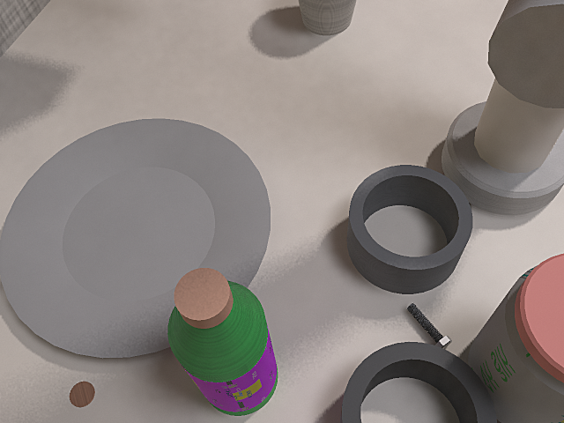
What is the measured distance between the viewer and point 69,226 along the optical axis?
51.8cm

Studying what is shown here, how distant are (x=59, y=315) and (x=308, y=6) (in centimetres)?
39.3

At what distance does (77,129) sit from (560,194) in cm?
47.2

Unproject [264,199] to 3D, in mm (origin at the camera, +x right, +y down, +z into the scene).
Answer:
(-15, -11, 508)

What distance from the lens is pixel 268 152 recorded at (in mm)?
553

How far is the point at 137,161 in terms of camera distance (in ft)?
1.802

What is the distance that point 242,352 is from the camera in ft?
1.072

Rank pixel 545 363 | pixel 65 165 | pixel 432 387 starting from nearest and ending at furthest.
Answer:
pixel 545 363 → pixel 432 387 → pixel 65 165

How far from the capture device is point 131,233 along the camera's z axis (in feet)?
1.675

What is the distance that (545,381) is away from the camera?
0.322 m

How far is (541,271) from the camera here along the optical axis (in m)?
0.336

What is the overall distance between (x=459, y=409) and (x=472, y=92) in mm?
320

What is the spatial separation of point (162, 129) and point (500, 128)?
1.021 ft

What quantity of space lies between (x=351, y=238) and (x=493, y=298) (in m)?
0.126

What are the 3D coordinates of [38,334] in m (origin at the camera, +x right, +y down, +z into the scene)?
(-0.196, 0.099, 0.454)

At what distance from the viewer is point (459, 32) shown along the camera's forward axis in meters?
0.623

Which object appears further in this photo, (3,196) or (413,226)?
(3,196)

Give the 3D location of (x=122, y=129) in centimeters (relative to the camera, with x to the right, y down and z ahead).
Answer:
(-15.9, -8.2, 56.1)

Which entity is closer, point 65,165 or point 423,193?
point 423,193

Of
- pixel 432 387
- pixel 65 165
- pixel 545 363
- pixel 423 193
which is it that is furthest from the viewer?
pixel 65 165

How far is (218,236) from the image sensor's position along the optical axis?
50.2cm

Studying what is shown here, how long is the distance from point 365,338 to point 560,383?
0.528 ft
